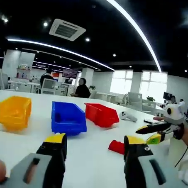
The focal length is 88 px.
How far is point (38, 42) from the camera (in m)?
2.708
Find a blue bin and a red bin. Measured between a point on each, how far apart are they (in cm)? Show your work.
Blue bin: at (67, 117), depth ≈ 38.2 cm
Red bin: at (101, 114), depth ≈ 37.4 cm
Gap in the image plane ≈ 15.6 cm
Depth gap = 38.2 − 37.4 = 0.8 cm
Straight-line distance = √(gap in the image plane² + depth gap²) = √(15.6² + 0.8²) = 15.6 cm
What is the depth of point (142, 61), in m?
3.452
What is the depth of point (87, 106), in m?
0.467
